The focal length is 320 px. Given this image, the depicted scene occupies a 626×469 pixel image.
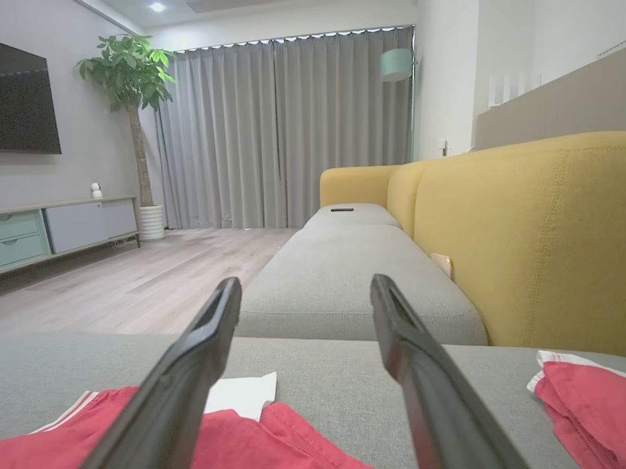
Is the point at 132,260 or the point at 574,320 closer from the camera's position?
the point at 574,320

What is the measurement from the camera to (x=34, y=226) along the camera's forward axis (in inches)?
79.23

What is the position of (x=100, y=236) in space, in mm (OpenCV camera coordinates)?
(-1750, 16, 2572)

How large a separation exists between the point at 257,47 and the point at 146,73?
128.8 cm

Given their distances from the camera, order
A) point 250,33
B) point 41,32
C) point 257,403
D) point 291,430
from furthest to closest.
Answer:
1. point 250,33
2. point 41,32
3. point 257,403
4. point 291,430

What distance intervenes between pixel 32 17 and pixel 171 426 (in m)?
3.587

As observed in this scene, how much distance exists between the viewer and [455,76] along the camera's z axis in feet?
6.765

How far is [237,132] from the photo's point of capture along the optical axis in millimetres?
3901

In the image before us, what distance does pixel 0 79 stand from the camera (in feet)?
6.789

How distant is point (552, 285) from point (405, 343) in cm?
61.3

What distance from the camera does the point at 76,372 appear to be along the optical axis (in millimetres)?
389

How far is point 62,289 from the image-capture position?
190.3cm

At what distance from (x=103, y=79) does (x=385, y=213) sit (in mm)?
2922

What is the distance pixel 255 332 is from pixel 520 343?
0.521 meters

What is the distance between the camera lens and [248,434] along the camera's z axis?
23.9cm

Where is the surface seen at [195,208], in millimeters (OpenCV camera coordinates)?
(-1519, -331, 4124)

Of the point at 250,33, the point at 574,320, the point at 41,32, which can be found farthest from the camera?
the point at 250,33

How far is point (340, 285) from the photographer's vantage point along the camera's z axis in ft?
2.478

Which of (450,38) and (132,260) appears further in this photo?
(132,260)

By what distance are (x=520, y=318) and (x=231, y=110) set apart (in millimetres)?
3886

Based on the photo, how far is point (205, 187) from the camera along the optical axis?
4.064 meters

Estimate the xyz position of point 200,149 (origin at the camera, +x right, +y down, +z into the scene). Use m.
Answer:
(-1.386, -1.044, 3.988)

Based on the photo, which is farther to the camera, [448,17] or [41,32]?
[41,32]
